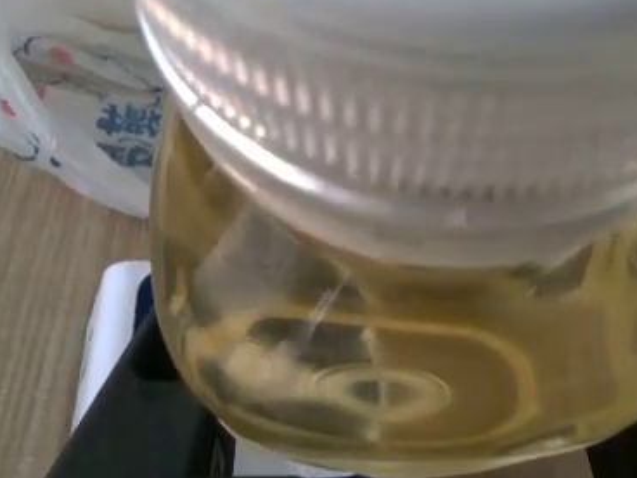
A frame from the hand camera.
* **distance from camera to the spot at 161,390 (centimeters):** 8.3
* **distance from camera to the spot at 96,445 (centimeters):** 7.6
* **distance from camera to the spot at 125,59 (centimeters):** 35.0
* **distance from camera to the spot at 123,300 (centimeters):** 20.8
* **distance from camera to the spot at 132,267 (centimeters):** 21.7
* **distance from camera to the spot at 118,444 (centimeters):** 7.7
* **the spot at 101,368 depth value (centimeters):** 19.5
